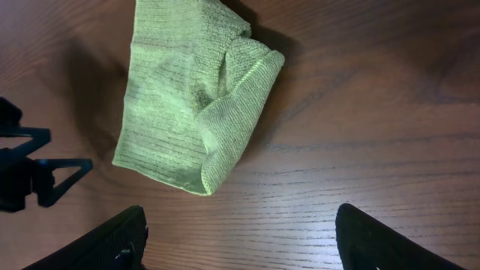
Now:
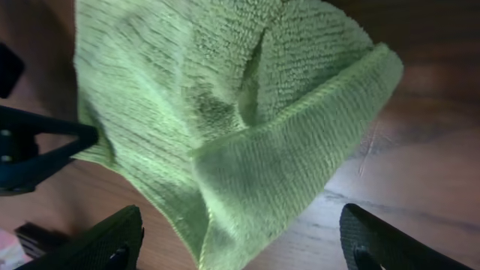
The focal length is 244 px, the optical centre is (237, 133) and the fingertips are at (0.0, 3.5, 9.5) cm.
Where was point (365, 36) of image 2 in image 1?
[267, 47]
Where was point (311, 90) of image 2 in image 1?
[247, 72]
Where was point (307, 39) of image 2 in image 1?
[243, 53]
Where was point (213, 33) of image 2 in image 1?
[202, 56]
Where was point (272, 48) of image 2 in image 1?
[229, 59]
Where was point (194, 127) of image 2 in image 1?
[196, 112]
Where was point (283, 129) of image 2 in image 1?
[237, 91]
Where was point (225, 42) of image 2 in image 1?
[208, 58]
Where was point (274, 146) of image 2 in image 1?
[233, 99]
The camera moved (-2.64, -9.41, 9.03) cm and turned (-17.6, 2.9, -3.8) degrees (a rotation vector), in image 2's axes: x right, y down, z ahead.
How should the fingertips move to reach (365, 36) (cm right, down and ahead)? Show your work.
Match in image 1: (267, 47)
Lens distortion: small
With the camera's turn undone = (267, 47) rotated by (17.6, -2.9, 3.8) degrees = (268, -48)
Disparity in x = 268 - 365 = -97 px
Pixels from centre = 268 - 237 = 31 px
Depth = (focal length × move right - pixels from centre × move ahead) / disparity = (244 × (-2.64) - 31 × 9.03) / (-97) = (-644.16 - 279.93) / (-97) = -924.09 / (-97) = 9.5 cm
Right of the camera = (x - centre x) × depth / focal length = (365 - 237) × 9.5 / 244 = 5.0 cm
Down from the camera = (y - centre y) × depth / focal length = (36 - 133) × 9.5 / 244 = -3.8 cm
From the fingertips = (right, down, depth) - fingertips = (5.0, -3.8, 9.5) - (0.0, 3.5, 9.5) = (5.0, -7.3, 0.0) cm
Between the fingers? no
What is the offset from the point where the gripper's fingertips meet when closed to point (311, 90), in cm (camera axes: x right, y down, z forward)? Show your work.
Match in image 1: (247, 72)
Lens distortion: small
With the camera's turn undone = (247, 72) rotated by (17.6, -2.9, 3.8) degrees = (242, -17)
Disparity in y = -17 - 90 = -107 px
Pixels from centre = -17 - 133 = -150 px
Depth = (focal length × move down - pixels from centre × move ahead) / disparity = (244 × (-9.41) - (-150) × 9.03) / (-107) = (-2296.04 - (-1354.5)) / (-107) = -941.54 / (-107) = 8.8 cm
Right of the camera = (x - centre x) × depth / focal length = (311 - 237) × 8.8 / 244 = 2.7 cm
Down from the camera = (y - centre y) × depth / focal length = (90 - 133) × 8.8 / 244 = -1.6 cm
From the fingertips = (right, down, depth) - fingertips = (2.7, -1.6, 8.8) - (0.0, 3.5, 9.5) = (2.7, -5.1, -0.7) cm
Between the fingers? no
